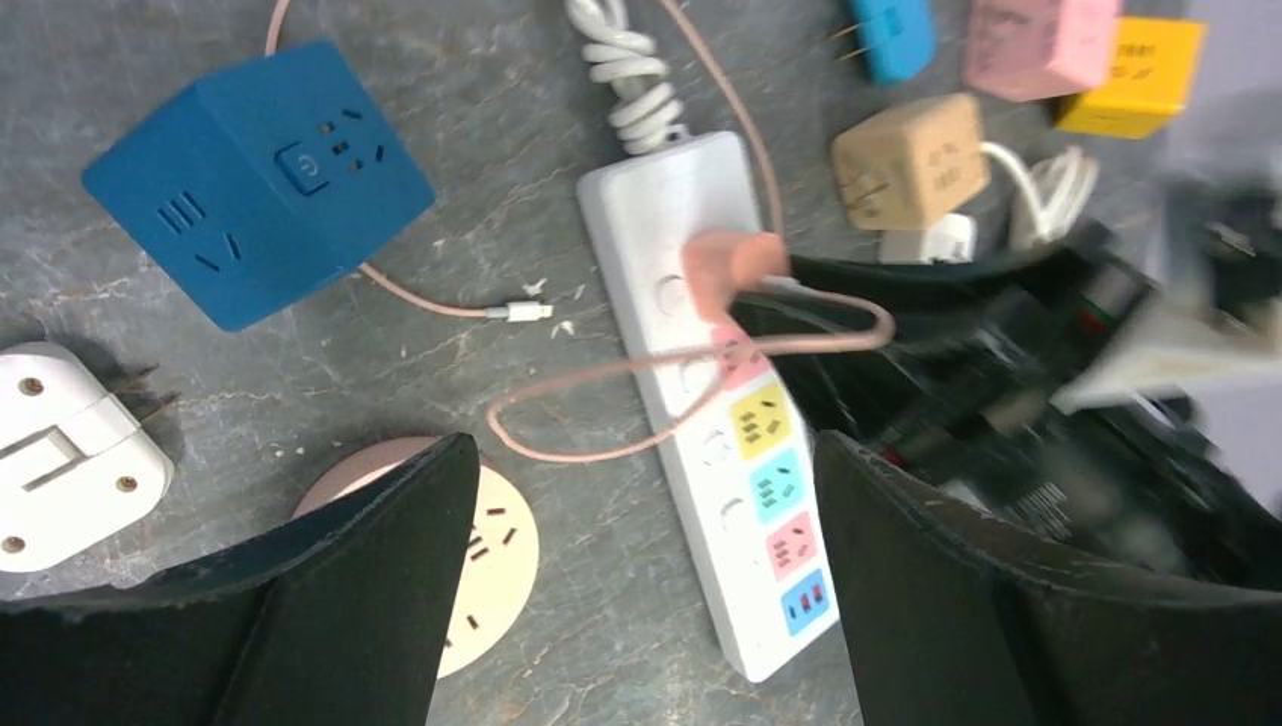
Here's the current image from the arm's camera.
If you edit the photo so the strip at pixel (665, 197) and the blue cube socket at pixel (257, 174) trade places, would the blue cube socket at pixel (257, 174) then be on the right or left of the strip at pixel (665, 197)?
right
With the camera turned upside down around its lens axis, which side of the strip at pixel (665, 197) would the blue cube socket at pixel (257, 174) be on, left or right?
right
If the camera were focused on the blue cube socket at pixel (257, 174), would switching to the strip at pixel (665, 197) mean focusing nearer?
no
